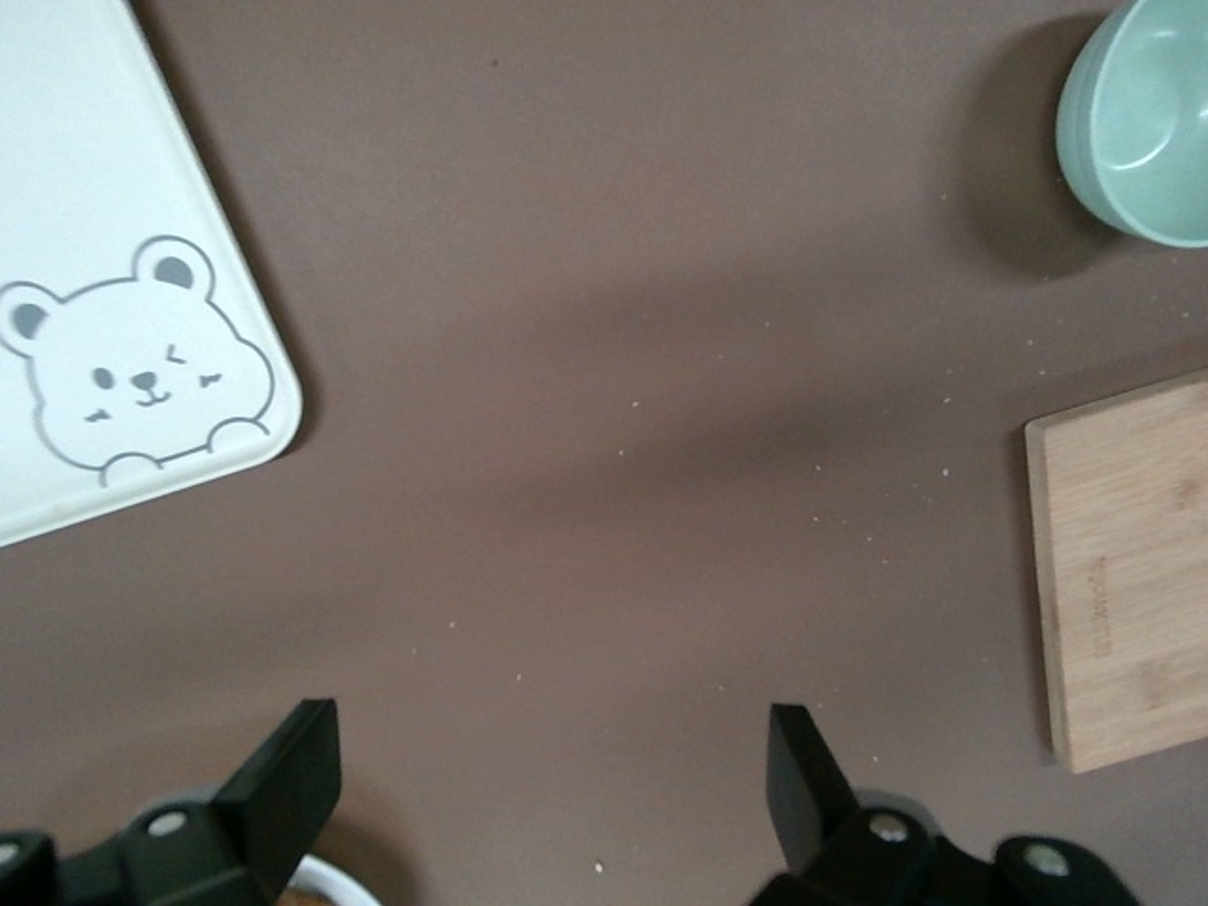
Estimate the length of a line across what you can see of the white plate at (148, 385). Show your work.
True size ≈ 20.0 cm
Edges: (150, 497), (151, 57)
Size in pixels = sqrt((151 - 150)^2 + (497 - 57)^2) = 440 px
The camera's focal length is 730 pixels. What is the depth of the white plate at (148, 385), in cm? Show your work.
Distance from the camera = focal length * true size / size in pixels = 730 * 20.0 / 440 = 33.2 cm
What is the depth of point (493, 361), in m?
0.363
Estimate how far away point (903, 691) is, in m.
0.443
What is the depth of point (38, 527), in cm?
36.2
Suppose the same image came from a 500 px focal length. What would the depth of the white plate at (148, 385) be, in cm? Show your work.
Distance from the camera = focal length * true size / size in pixels = 500 * 20.0 / 440 = 22.7 cm
